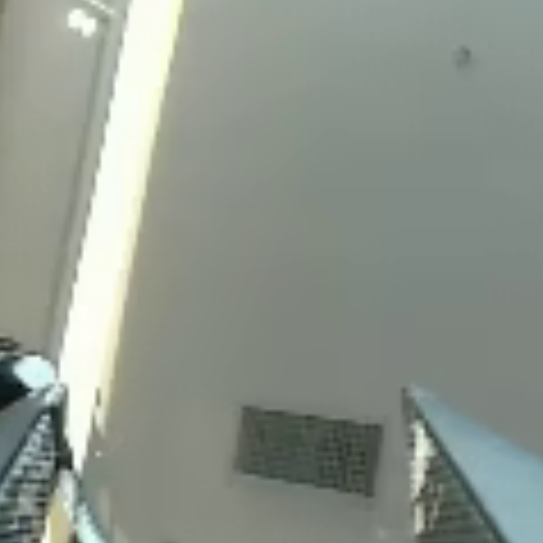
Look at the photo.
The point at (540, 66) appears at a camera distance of 0.53 m.
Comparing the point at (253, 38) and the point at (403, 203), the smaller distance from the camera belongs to the point at (403, 203).
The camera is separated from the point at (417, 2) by 0.58 m.
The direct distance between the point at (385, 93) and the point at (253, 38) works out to 0.11 m.
